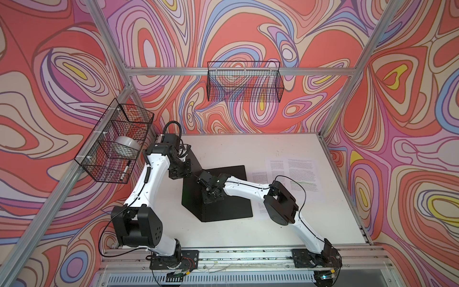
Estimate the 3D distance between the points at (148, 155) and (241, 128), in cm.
80.8
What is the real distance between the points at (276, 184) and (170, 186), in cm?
42.0
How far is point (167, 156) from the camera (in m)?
0.561
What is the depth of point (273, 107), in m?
1.134
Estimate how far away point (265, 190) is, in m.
0.577
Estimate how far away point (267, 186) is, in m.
0.586
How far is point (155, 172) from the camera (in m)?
0.504
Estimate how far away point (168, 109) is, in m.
1.119
